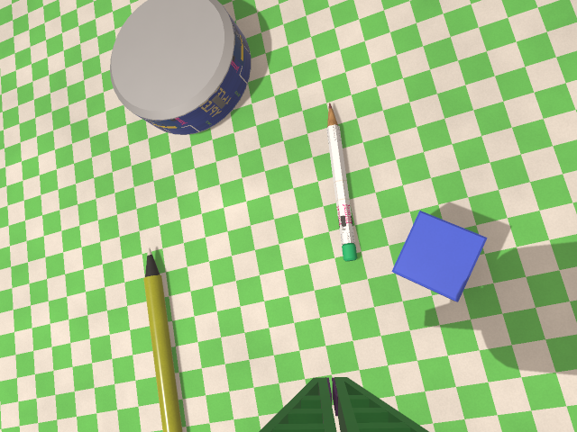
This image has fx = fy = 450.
(1) How far away from the viewer does the cube at [439, 256] sit? I need it in m. Return JSON.
Solution: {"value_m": 0.208}
(2) What's the depth of the pen at [161, 348] in this frame? I need it in m. Return JSON.
Solution: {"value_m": 0.266}
(3) What's the camera depth reading for the spot at [37, 139]? I need it in m. Return JSON.
Solution: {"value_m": 0.335}
(4) What's the 3D distance the can at [180, 64] to the pencil at [341, 188]? I need it in m. Return JSON.
Solution: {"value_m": 0.119}
(5) Between the pen at [161, 348] and the cube at [439, 256], how far is it? I need it in m. Return JSON.
Solution: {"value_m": 0.166}
(6) How far is the can at [180, 64] from me, looking through this camera? I need it in m. Return JSON.
Solution: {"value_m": 0.265}
(7) Distance from camera to the spot at [67, 30]: does it exceed 0.1m? Return JSON.
Solution: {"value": true}
